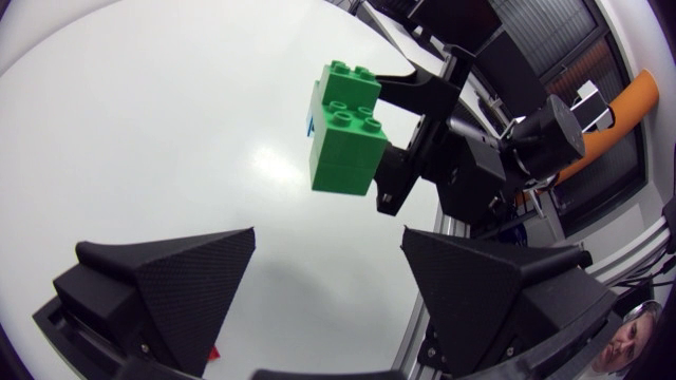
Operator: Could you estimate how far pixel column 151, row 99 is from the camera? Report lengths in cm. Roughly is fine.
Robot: Around 33 centimetres.
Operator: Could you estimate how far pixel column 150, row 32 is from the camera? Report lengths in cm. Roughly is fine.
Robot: Around 38 centimetres.
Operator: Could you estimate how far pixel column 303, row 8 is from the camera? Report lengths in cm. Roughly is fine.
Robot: Around 72 centimetres.
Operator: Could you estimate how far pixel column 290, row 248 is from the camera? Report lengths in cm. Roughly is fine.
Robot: Around 31 centimetres.
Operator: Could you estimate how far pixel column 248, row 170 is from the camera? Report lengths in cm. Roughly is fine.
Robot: Around 37 centimetres.
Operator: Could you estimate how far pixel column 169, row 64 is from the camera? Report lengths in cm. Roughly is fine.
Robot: Around 38 centimetres.
